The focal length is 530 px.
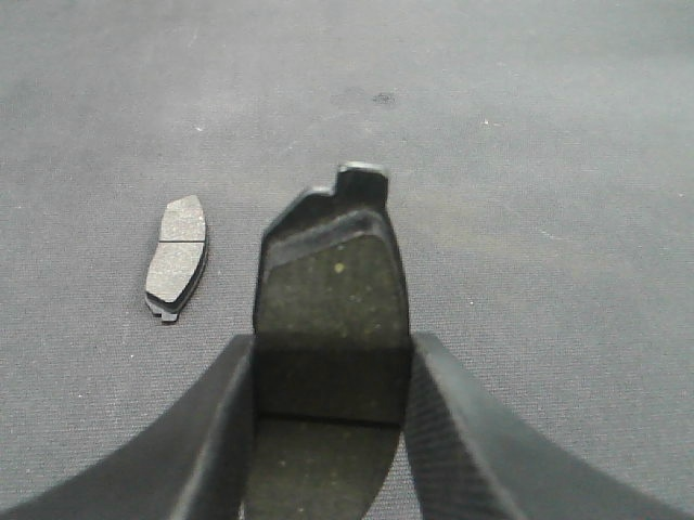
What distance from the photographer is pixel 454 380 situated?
9.7 cm

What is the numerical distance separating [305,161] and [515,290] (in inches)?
8.09

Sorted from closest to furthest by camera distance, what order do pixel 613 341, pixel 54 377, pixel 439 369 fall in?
1. pixel 439 369
2. pixel 54 377
3. pixel 613 341

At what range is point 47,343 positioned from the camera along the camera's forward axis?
34.0cm

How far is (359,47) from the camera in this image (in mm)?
616

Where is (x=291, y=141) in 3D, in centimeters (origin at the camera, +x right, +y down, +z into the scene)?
(-3.8, -8.7, 48.9)

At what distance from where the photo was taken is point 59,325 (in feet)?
1.145

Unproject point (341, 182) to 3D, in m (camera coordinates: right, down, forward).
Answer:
(0.002, -0.011, 0.112)

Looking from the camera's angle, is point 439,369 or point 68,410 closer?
point 439,369

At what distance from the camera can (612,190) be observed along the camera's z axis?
46.9 cm

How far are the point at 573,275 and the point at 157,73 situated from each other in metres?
0.436

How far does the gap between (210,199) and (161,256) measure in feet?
0.246

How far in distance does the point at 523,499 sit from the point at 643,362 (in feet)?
1.143

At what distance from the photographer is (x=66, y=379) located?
0.325 m

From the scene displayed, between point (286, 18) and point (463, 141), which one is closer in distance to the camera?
point (463, 141)

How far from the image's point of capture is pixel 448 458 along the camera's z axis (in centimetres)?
8.4

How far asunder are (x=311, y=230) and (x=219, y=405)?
0.135 ft

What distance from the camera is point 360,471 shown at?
0.391ft

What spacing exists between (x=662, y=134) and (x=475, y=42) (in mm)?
229

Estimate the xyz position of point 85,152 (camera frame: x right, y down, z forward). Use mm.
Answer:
(-212, -72, 462)

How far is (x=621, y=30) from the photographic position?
2.235 feet

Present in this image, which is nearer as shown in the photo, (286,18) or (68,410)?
(68,410)

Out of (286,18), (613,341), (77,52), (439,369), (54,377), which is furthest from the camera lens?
(286,18)
